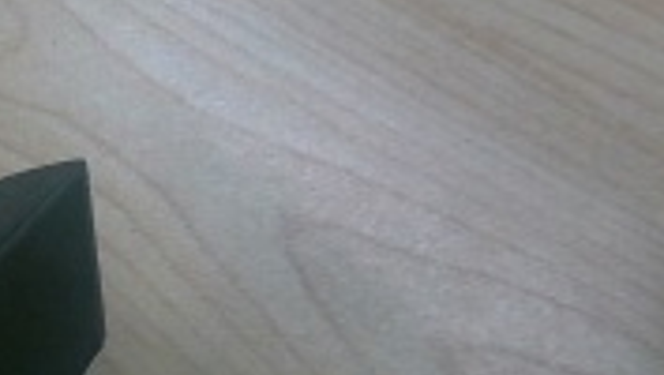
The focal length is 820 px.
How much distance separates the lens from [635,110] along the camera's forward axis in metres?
0.118

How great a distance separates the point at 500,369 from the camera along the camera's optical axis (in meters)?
0.107

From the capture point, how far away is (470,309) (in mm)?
110

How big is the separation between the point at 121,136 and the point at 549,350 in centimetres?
6.8

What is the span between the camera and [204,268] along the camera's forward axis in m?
0.114

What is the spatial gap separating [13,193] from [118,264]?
0.035m

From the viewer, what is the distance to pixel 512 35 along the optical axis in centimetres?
12.4

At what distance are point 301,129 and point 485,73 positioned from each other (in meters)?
0.029

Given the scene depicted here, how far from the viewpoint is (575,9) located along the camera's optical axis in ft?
0.409

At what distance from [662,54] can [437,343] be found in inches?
2.22

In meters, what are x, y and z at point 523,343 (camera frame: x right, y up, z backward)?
(0.026, -0.021, -0.108)

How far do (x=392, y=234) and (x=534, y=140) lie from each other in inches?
1.00

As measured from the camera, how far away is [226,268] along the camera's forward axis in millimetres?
114

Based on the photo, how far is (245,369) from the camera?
0.109 metres

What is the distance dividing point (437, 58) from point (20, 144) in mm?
63

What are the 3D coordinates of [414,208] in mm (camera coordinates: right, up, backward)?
(12, -3, -115)

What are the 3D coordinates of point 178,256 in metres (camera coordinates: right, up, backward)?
(-0.021, -0.009, -0.115)

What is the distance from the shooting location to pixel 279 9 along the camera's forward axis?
12.8 cm
